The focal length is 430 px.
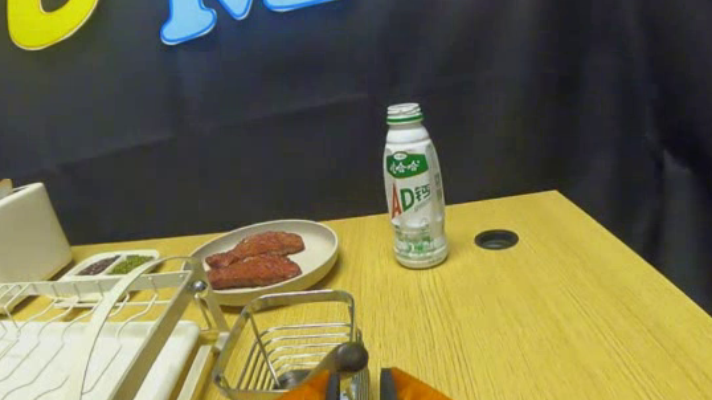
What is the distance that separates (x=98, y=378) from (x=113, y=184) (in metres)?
0.498

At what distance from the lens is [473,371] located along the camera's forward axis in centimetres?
28.1

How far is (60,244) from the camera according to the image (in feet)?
1.970

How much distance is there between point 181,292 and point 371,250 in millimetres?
272

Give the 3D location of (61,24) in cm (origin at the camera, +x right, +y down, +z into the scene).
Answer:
(-55.7, -38.3, 61.7)

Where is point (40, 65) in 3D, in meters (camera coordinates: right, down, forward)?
(-0.609, -0.300, 0.636)

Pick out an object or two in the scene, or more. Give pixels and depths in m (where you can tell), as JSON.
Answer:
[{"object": "spoon", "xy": [355, 358]}, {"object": "white toaster", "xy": [4, 232], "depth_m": 0.467}, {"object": "wire basket", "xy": [285, 346]}, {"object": "white dish rack", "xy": [43, 363], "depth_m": 0.321}, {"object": "drink bottle", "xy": [414, 187], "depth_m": 0.431}]

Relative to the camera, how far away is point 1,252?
45.5 cm

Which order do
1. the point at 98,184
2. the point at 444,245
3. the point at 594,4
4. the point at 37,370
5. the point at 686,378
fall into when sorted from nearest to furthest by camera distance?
the point at 686,378 < the point at 37,370 < the point at 444,245 < the point at 594,4 < the point at 98,184

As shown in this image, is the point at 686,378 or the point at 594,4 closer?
the point at 686,378

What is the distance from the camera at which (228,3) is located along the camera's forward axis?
59.7 centimetres

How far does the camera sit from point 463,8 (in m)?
0.577

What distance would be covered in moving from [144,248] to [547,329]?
2.005 ft

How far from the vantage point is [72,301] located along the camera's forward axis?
446 mm

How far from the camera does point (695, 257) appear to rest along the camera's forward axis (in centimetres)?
58.1

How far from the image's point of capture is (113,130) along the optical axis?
67.1 centimetres

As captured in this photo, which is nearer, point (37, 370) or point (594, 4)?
point (37, 370)

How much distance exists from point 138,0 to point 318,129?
422 mm
